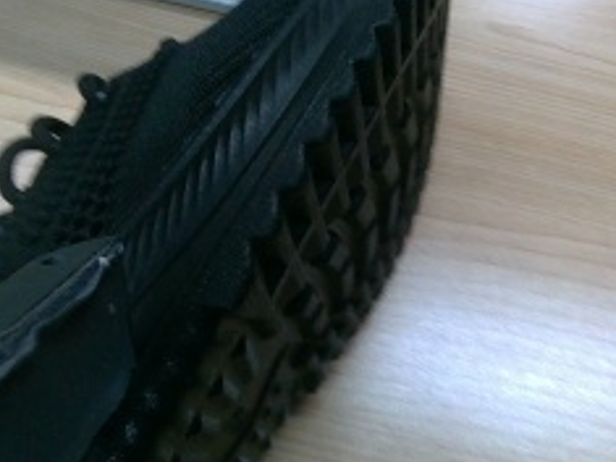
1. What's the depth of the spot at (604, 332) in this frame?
About 7.3 in.
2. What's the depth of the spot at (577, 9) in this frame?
About 10.0 in.
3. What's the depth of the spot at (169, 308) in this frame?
About 3.9 in.
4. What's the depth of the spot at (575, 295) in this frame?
About 7.5 in.
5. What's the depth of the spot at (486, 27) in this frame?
About 9.9 in.
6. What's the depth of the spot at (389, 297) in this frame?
About 7.7 in.
